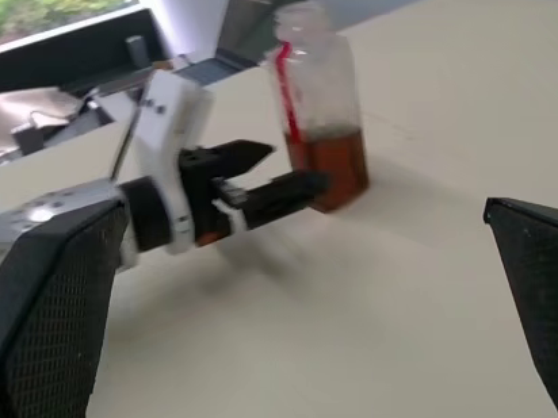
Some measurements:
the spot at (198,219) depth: 33.3 cm.
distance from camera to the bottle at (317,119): 40.1 cm.
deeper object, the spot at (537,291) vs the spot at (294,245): The spot at (294,245).
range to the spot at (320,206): 43.1 cm.
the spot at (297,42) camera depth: 37.7 cm.
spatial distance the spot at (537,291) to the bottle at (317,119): 32.2 cm.
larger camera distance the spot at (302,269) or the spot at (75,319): The spot at (302,269).
